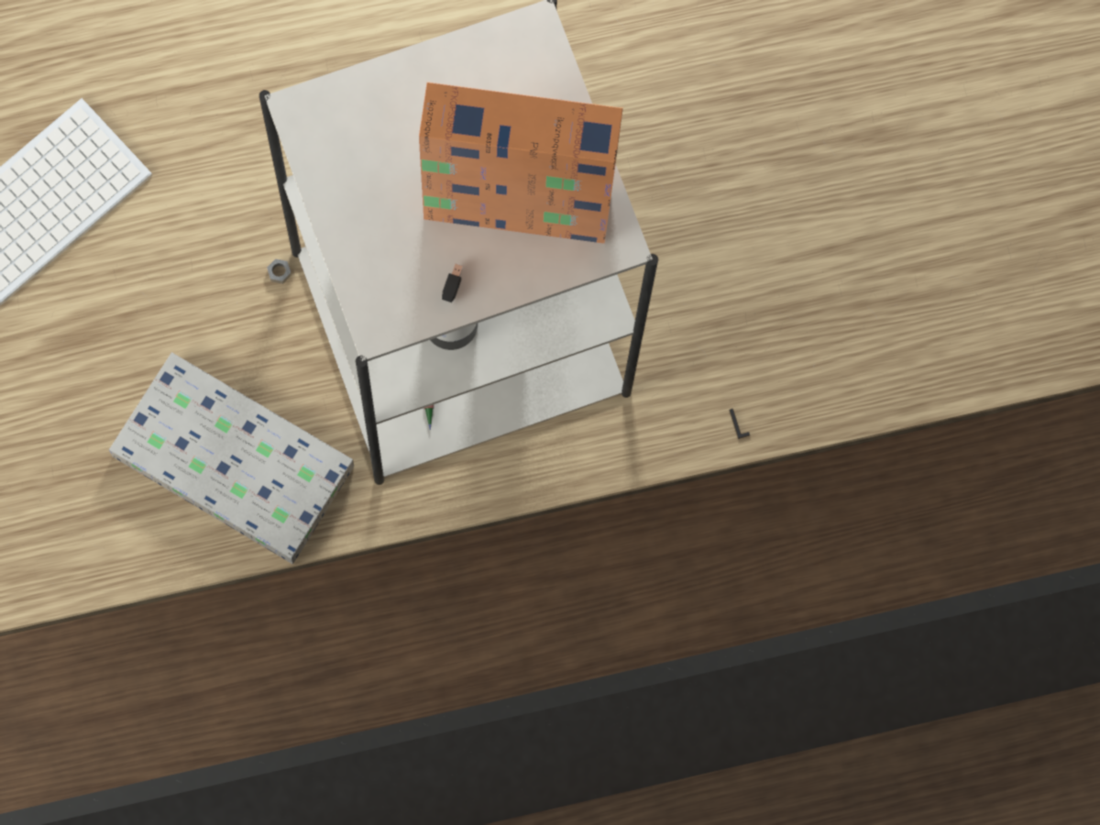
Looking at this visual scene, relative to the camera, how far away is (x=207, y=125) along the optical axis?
3.947 meters

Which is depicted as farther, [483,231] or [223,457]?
[223,457]

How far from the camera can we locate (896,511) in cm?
447.3

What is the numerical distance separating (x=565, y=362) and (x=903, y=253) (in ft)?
1.434

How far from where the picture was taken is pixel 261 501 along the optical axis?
149.74 inches

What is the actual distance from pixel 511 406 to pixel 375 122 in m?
0.631

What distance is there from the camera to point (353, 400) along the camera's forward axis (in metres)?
3.863

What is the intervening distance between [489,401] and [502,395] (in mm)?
17

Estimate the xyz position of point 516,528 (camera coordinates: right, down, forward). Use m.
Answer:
(-0.046, 0.160, 4.456)

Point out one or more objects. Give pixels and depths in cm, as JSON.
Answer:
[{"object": "nut", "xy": [277, 264], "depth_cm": 390.0}, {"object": "box", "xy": [518, 161], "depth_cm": 306.3}]

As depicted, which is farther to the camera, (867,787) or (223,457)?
(867,787)

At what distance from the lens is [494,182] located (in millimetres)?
3141

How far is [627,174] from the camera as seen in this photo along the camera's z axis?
394.4 centimetres

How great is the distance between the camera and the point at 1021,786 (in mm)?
4392

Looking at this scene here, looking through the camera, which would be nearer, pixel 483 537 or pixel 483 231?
pixel 483 231

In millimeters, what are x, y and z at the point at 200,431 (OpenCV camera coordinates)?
(-415, 22, 3821)

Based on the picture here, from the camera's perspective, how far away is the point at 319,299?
3890 mm

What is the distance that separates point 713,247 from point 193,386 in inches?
25.68
